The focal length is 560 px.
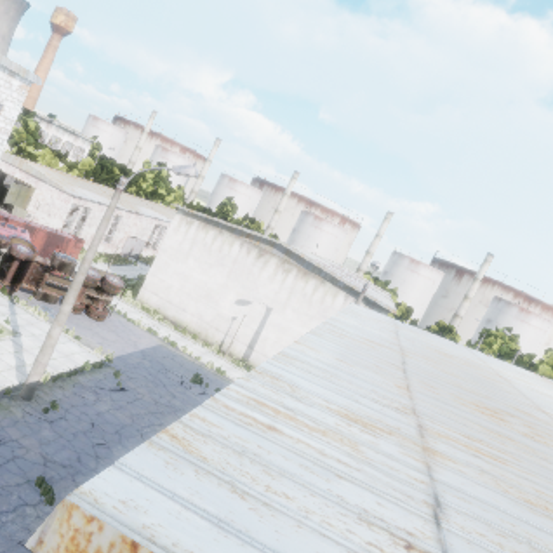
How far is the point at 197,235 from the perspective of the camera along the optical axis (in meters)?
40.6

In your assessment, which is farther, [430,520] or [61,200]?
[61,200]

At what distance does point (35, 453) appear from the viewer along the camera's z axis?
666 inches

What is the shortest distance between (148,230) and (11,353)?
40472 millimetres

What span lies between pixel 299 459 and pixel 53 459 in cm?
1591

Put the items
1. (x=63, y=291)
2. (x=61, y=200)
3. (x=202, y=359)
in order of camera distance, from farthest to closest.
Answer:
(x=61, y=200), (x=202, y=359), (x=63, y=291)

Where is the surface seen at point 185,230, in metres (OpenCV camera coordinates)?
(-7.00, -3.46, 40.81)

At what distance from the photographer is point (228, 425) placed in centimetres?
379

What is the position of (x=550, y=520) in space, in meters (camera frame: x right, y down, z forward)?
(1.98, 1.81, 4.74)

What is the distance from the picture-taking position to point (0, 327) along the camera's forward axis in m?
24.3

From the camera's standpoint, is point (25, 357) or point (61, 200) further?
point (61, 200)

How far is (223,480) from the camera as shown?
2.96m

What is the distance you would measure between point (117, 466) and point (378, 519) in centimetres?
157

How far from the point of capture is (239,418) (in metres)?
4.02

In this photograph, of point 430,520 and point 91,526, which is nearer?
point 91,526

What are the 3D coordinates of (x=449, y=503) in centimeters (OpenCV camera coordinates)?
(111, 152, 415)

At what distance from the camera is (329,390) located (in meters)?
6.05

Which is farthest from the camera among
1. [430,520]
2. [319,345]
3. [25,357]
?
[25,357]

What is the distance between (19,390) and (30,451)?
3870mm

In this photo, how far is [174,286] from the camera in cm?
4094

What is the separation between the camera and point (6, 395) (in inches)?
752

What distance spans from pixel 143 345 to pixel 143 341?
2.18ft

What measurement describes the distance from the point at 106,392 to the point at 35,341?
4.48 metres
